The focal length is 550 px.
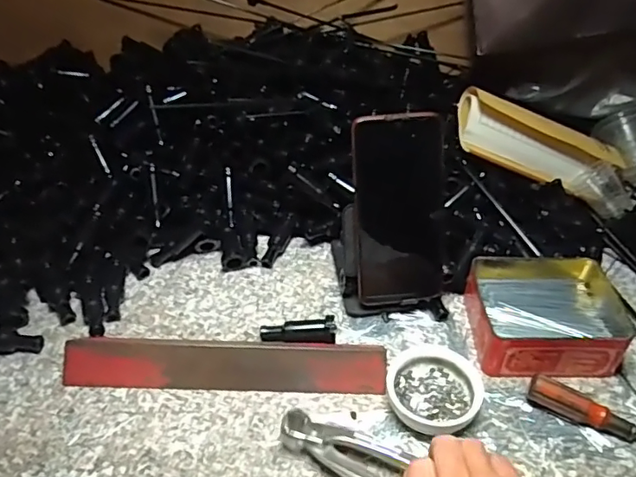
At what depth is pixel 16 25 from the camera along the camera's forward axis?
0.88 meters

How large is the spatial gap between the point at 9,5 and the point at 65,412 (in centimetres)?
70.0

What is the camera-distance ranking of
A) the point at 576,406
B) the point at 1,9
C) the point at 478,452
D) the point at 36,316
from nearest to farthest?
the point at 478,452 < the point at 576,406 < the point at 36,316 < the point at 1,9

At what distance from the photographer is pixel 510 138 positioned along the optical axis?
61.7cm

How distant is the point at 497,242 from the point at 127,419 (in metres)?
0.37

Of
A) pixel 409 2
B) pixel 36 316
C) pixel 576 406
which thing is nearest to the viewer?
pixel 576 406

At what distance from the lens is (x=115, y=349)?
466mm

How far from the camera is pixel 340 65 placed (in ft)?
2.05

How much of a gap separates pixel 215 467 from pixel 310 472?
0.07 m

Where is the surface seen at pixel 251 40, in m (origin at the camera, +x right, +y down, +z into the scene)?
(-0.082, -0.246, 0.687)

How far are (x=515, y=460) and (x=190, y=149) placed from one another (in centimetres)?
44.7

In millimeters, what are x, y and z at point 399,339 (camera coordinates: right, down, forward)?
(74, 92, 493)

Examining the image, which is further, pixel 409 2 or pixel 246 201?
pixel 409 2

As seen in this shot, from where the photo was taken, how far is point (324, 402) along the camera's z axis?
1.452ft

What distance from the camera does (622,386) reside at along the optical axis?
0.45 meters

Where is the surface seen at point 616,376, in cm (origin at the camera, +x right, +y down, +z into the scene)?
(25.8, 11.9, 46.3)

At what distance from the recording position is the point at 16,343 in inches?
19.00

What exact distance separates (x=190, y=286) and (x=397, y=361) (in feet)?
0.73

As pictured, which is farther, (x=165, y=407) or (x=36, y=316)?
(x=36, y=316)

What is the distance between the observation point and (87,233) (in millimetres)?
560

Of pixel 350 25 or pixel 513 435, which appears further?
pixel 350 25

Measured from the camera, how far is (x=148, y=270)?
1.838 ft

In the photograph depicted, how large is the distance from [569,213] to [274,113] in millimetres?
344
